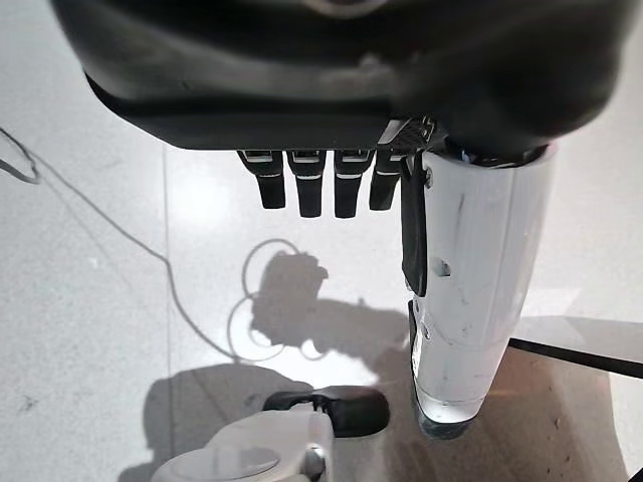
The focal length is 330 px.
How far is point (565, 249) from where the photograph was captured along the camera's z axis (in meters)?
0.585

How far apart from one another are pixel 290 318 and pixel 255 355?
0.248 feet

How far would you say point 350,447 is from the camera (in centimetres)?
47.3

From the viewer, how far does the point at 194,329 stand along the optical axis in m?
0.496

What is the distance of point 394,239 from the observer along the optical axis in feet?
1.905

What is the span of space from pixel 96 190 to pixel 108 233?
0.262 ft

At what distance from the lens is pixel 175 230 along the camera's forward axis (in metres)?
0.537

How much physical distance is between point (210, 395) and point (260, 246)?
9.22 inches

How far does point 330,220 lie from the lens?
0.577 meters

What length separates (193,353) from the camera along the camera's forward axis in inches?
19.12

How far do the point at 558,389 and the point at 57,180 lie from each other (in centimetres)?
89.6

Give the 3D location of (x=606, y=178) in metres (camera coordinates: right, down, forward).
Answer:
(0.551, -0.116, 0.638)

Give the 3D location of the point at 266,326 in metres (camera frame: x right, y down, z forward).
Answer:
(-0.099, 0.142, 0.510)

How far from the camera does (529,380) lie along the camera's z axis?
52.9 centimetres

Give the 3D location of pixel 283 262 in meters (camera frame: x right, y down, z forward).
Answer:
(-0.077, 0.044, 0.544)

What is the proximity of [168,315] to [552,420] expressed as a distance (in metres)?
0.629

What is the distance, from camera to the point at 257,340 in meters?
0.502

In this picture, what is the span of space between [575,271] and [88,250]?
32.31 inches
